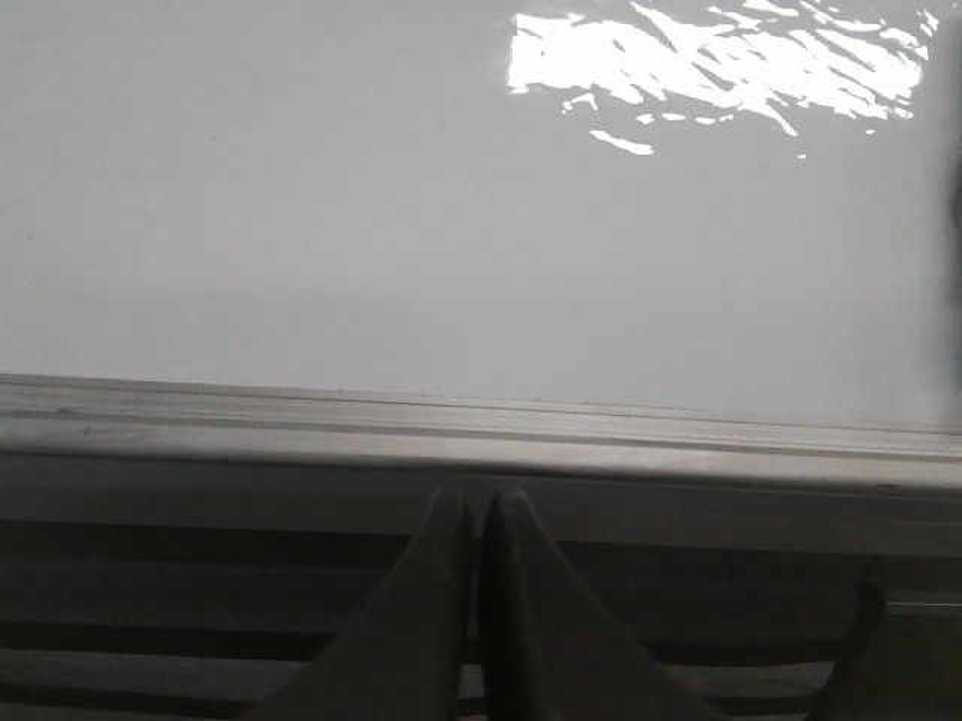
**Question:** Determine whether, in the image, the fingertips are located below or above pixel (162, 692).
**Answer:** above

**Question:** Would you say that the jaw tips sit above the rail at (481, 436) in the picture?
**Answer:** no

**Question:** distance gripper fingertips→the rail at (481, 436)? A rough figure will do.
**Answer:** 9 cm

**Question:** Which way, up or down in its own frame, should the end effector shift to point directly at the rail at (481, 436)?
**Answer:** down

